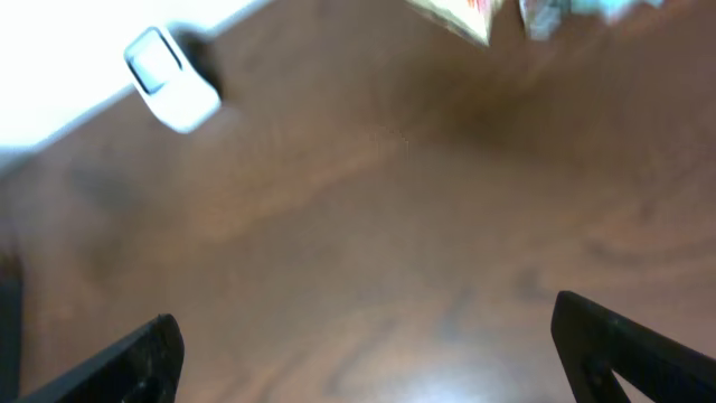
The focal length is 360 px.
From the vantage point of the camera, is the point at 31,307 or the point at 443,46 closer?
the point at 443,46

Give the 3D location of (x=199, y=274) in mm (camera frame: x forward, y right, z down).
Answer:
(501, -215, 104)

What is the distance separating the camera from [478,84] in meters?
0.430

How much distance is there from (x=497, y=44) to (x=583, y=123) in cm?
13.8

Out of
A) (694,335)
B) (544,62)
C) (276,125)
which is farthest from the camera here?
(276,125)

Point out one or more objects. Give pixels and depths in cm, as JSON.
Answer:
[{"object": "scanner", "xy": [170, 82], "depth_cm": 51.6}]

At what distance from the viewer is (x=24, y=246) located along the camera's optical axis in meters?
0.647

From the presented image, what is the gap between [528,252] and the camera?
369 mm

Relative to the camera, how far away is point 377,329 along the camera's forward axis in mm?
403

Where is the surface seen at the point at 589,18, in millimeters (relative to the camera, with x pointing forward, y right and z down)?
(404, 263, -204)

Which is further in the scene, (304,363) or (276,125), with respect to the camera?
(276,125)

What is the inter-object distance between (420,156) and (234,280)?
0.949 feet

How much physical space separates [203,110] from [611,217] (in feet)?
1.778

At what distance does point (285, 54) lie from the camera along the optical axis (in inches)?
21.39

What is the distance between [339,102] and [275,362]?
0.339 m

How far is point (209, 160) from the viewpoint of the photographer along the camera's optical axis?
54.4 centimetres

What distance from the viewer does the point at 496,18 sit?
1.450ft

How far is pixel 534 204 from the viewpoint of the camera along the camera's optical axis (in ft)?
1.240
